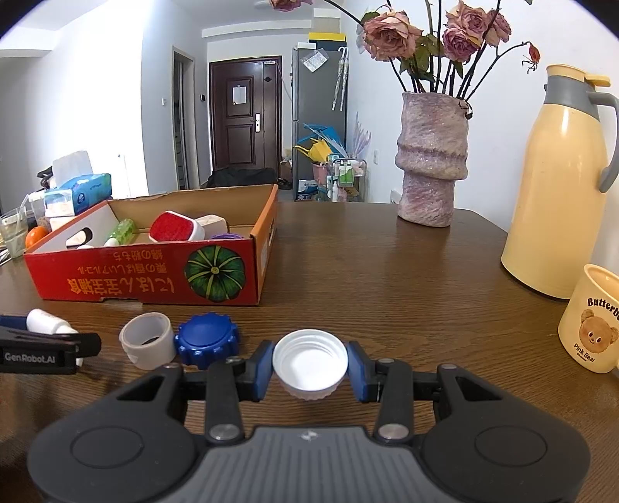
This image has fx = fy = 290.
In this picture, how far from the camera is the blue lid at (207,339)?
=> 20.7 centimetres.
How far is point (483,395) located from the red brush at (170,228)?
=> 39.0 centimetres.
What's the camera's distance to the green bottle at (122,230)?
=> 39.7 centimetres.
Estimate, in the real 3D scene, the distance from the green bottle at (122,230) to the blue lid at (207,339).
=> 32.5 centimetres.
